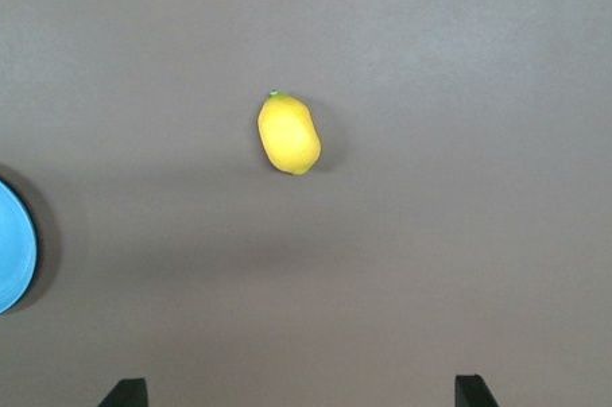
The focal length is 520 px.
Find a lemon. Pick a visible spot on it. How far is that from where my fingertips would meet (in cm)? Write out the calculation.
Where the fingertips would meet: pixel (303, 383), depth: about 16.4 cm
Lemon: pixel (287, 134), depth: about 53.0 cm
Forward = object depth - fingertip depth = 53.0 - 16.4 = 36.6 cm
Right of the fingertips: about -4.0 cm
Down from the fingertips: about -12.0 cm
Straight-line distance = sqrt(forward^2 + right^2 + down^2) = sqrt(36.6^2 + (-4.0)^2 + (-12.0)^2) = 38.7 cm
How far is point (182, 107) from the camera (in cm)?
58.8
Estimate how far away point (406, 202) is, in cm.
59.8
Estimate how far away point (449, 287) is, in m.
0.615
